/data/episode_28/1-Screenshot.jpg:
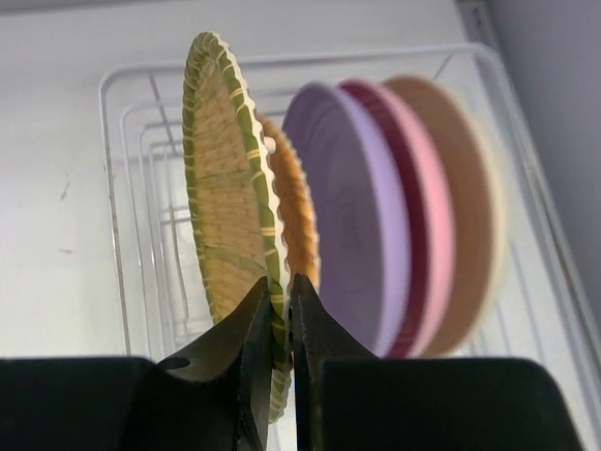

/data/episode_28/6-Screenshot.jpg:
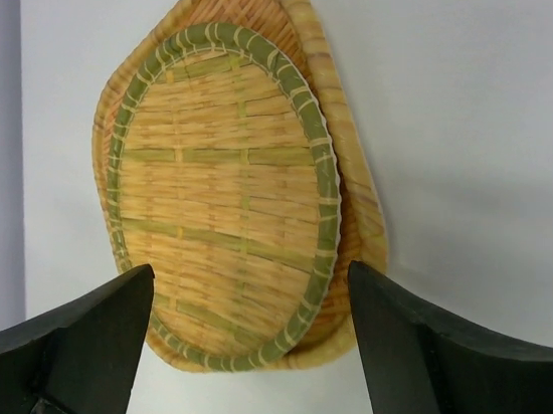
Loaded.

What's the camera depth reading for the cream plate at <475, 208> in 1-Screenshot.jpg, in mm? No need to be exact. Approximately 204 mm.
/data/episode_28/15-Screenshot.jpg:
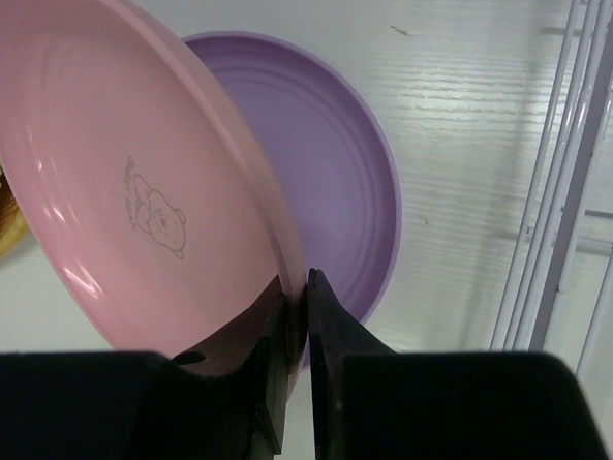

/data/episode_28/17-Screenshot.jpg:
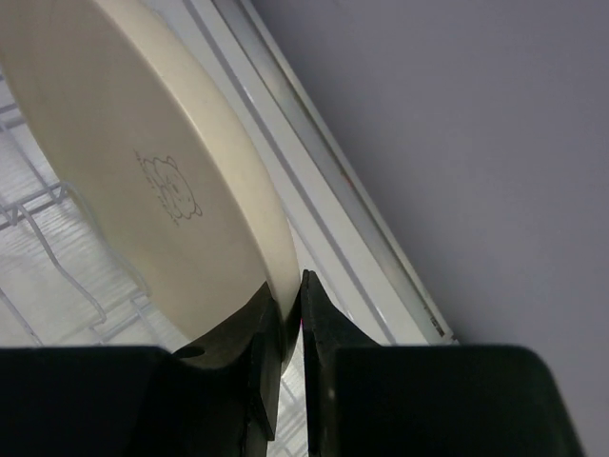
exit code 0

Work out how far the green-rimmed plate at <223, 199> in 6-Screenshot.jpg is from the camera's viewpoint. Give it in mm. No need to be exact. Approximately 201 mm.
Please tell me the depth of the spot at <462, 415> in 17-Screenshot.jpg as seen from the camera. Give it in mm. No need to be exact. Approximately 30 mm.
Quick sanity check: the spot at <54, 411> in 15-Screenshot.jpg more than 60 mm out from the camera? Nope.
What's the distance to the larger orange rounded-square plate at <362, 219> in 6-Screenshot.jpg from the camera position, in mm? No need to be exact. Approximately 152 mm.
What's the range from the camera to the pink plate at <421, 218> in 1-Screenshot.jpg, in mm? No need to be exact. Approximately 198 mm.
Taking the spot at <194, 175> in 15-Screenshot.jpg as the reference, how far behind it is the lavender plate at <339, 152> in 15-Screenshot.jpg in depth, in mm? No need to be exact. Approximately 78 mm.
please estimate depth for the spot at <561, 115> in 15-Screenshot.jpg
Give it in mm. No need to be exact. Approximately 211 mm.
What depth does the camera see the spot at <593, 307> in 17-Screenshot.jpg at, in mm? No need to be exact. Approximately 331 mm.
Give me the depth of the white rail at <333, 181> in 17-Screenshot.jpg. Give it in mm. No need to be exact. Approximately 418 mm.
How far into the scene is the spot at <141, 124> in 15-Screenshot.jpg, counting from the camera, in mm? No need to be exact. Approximately 162 mm.
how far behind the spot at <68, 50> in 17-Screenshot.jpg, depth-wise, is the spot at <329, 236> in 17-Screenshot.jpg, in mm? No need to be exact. Approximately 276 mm.
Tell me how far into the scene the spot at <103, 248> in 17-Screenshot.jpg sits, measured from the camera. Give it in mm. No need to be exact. Approximately 297 mm.
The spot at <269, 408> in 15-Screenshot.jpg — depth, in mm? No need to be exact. Approximately 89 mm.
